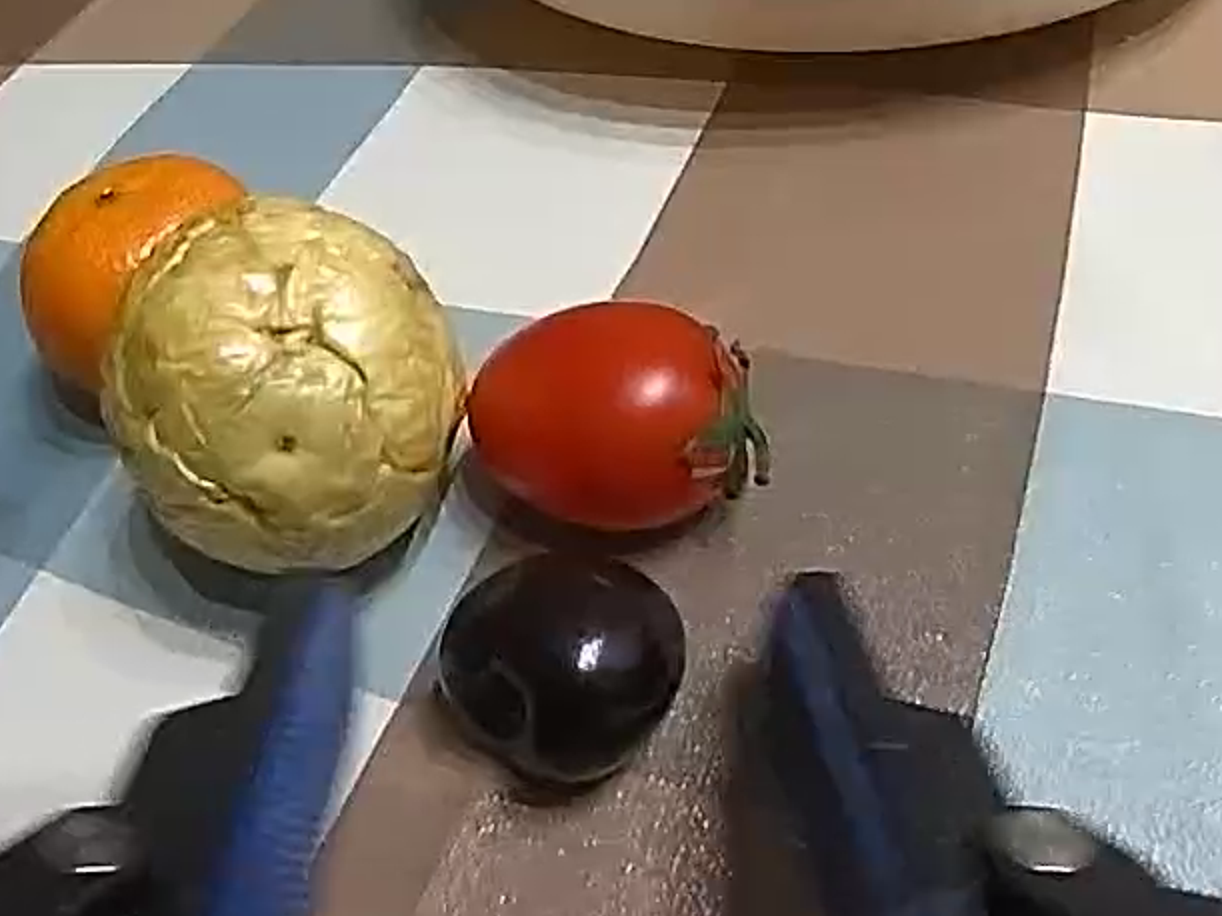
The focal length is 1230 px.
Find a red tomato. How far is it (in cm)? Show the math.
Pixel: (607, 415)
Edges: (470, 441), (745, 404)
Span in pixels = √((745 - 470)² + (441 - 404)²) = 277 px
Actual span ≈ 3.3 cm
Distance from the camera = focal length × actual span / span in pixels = 1230 × 3.3 / 277 = 14.7 cm
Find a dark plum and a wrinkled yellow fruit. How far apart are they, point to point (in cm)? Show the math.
Dark plum: pixel (563, 671), depth ≈ 12.1 cm
Wrinkled yellow fruit: pixel (287, 385), depth ≈ 13.2 cm
Offset across the image ≈ 4.1 cm
Depth offset = 13.2 - 12.1 = 1.1 cm
Total distance = √(offset across the image² + depth offset²) = √(4.1² + 1.1²) = 4.2 cm
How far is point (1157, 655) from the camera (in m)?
0.12
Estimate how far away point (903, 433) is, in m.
0.16
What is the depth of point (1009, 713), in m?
0.12
